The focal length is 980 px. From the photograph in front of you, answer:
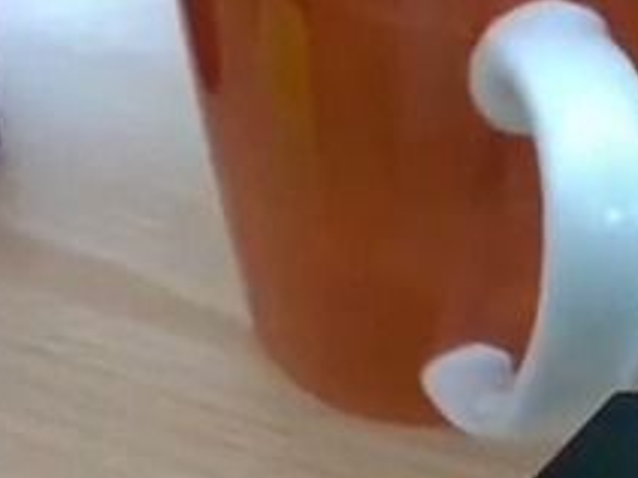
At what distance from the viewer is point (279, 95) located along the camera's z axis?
143 millimetres

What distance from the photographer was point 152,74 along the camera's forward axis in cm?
27.8

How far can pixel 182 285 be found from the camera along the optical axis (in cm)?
22.6

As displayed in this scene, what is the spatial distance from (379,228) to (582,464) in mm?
78

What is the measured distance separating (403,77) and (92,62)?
16.8cm

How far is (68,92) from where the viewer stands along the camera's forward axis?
10.74 inches

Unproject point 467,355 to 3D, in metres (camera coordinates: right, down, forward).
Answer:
(0.026, 0.020, 0.168)

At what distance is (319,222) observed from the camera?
158 millimetres

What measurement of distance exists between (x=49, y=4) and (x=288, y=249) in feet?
0.528

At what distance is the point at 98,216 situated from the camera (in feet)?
0.794

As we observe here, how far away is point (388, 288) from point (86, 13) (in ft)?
0.554

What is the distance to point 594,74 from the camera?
4.32 inches

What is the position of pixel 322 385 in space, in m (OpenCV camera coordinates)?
(0.001, 0.029, 0.197)

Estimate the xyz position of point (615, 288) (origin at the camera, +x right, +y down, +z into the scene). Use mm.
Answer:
(33, 6, 106)

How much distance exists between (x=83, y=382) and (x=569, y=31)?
0.427 ft

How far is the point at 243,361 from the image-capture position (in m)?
0.211

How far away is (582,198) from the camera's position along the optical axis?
10.5 centimetres
